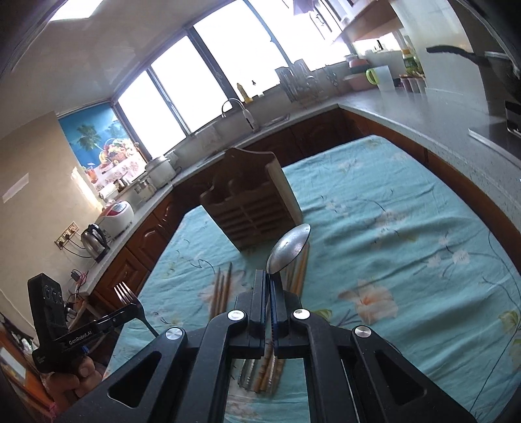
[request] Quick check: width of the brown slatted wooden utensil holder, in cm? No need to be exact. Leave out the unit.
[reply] 15
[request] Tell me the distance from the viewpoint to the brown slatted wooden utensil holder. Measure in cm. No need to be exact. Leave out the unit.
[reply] 33
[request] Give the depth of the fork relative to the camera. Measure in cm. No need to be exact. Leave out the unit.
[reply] 21
